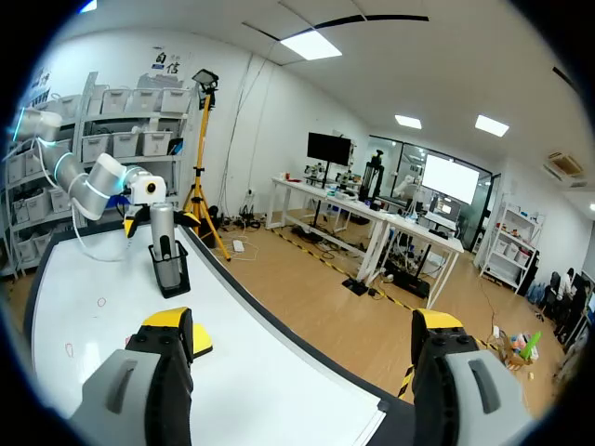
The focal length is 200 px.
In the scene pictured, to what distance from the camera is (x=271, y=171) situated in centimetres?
319.1

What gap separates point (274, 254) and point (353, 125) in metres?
4.172

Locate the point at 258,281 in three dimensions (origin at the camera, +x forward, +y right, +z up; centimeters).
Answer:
(168.2, -38.8, -48.0)

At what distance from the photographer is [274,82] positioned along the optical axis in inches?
98.29

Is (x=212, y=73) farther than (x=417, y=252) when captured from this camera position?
No

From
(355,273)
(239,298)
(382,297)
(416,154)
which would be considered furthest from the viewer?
(416,154)

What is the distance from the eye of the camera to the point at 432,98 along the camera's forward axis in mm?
2052

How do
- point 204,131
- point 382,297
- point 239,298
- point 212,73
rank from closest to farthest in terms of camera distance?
point 239,298
point 212,73
point 204,131
point 382,297

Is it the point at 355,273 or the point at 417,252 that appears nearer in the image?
the point at 355,273

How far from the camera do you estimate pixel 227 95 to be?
207.3 cm

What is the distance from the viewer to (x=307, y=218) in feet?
12.056

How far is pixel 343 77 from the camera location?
252.2 cm

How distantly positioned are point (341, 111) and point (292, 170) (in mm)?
2061

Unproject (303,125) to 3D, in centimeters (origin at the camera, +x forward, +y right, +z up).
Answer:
(332.8, 2.4, 190.4)

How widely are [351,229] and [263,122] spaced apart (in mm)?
2511

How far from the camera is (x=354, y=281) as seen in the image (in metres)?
1.927

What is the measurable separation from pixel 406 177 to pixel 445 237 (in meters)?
1.325

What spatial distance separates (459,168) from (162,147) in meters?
2.882

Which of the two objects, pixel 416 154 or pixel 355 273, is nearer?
pixel 355 273

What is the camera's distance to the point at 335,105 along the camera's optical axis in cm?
376.0

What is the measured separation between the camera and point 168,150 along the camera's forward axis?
59.37 inches

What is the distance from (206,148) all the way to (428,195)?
3296mm

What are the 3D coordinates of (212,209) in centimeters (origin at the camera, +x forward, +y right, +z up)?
(201.9, -100.0, 20.0)
